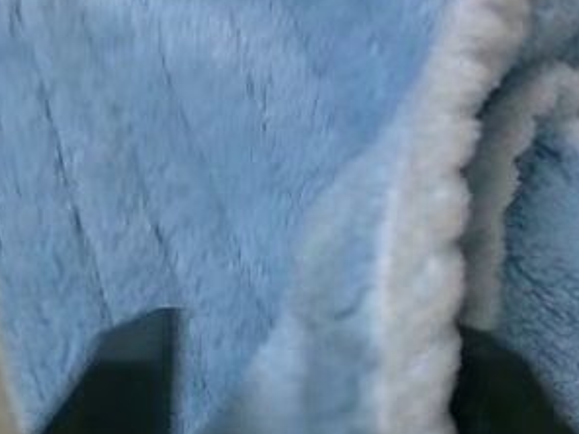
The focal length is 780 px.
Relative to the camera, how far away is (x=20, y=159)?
0.115 m

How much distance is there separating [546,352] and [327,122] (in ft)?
0.148

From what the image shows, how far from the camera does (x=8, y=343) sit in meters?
0.118

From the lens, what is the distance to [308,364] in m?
0.076

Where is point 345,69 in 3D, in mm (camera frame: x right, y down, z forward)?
(8, -23, 122)

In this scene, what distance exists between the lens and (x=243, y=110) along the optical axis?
4.73 inches

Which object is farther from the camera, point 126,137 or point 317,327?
point 126,137

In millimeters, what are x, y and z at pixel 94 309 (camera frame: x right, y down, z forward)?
(-28, 13, 109)

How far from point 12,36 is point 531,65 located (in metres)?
0.076

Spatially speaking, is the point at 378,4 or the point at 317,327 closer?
the point at 317,327

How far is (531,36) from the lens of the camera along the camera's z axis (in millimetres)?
95

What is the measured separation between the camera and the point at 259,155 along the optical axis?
118 millimetres

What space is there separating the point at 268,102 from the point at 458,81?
43 millimetres

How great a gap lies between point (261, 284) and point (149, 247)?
17 mm

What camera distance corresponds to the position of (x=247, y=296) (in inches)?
4.38

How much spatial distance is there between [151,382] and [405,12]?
0.078m

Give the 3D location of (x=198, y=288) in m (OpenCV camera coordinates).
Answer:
(-0.013, 0.010, 0.112)

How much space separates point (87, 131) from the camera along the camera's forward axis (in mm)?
116

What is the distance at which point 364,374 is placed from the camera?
2.77 inches

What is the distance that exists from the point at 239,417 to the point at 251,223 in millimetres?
38

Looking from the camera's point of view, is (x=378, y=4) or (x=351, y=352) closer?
(x=351, y=352)
